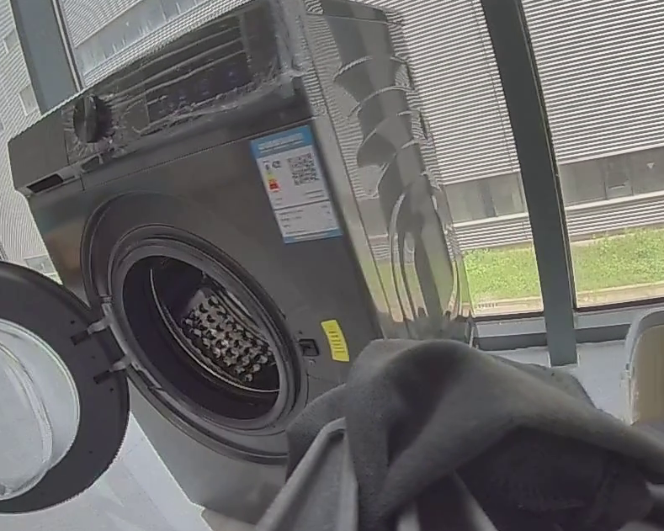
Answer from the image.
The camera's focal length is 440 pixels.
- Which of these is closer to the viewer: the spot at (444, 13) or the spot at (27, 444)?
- The spot at (27, 444) is closest.
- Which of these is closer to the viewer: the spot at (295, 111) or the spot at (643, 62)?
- The spot at (295, 111) is closest.
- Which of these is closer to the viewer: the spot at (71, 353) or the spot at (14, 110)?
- The spot at (71, 353) is closest.
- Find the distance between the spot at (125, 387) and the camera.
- About 720 mm from the camera.
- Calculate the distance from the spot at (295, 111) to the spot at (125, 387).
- About 587 mm, straight-line.
